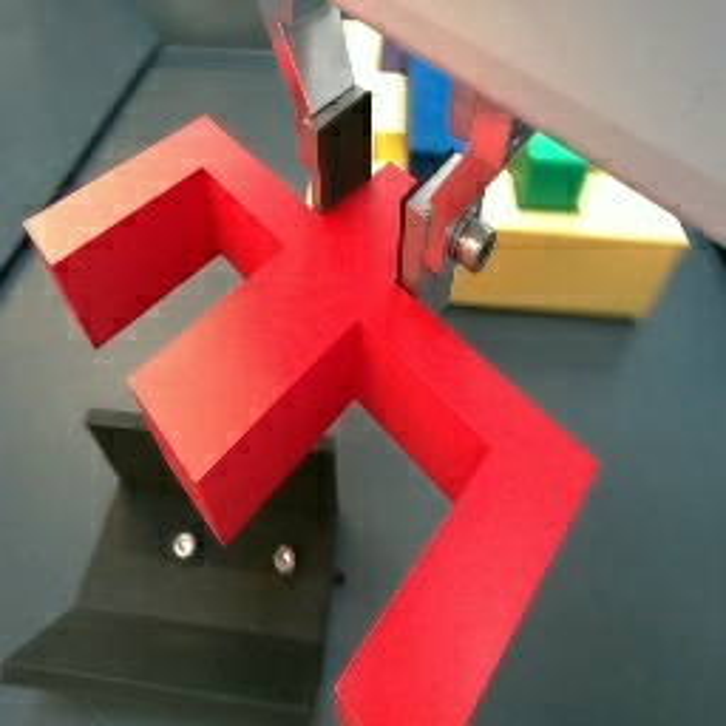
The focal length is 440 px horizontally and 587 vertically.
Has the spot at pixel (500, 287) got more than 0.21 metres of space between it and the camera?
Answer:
yes
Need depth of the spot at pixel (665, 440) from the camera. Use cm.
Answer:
25.9 centimetres
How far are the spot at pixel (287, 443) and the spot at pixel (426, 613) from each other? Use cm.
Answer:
5.4 centimetres
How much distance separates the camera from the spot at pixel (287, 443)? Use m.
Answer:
0.125 metres
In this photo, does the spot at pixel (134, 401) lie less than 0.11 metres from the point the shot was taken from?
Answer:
no
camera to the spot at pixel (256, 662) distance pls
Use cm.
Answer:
18.2 centimetres
